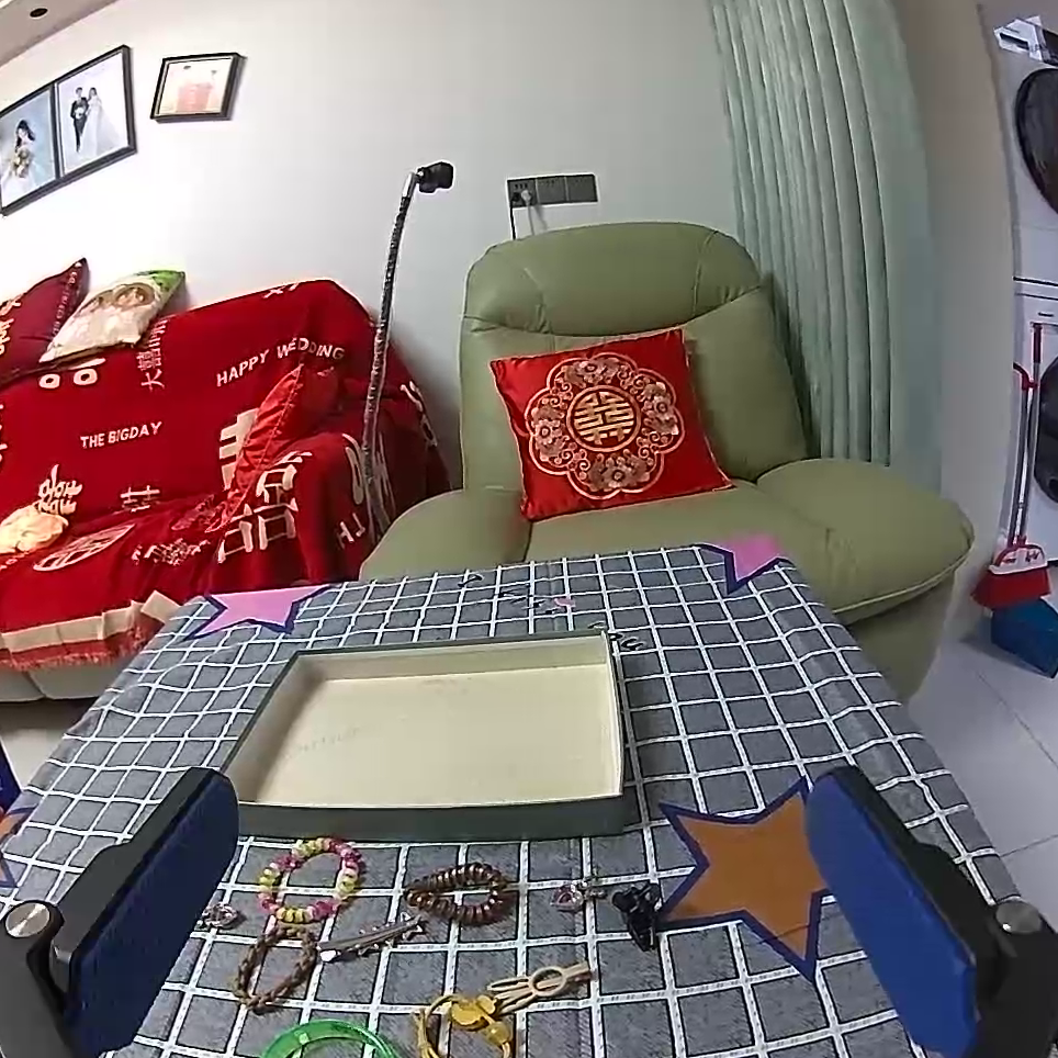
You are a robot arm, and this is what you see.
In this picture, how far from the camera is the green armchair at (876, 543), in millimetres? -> 927
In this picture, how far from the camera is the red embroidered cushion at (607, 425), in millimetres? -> 1293
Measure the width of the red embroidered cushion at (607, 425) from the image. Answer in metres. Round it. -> 0.37
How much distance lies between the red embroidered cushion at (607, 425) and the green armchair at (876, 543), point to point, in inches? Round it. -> 23
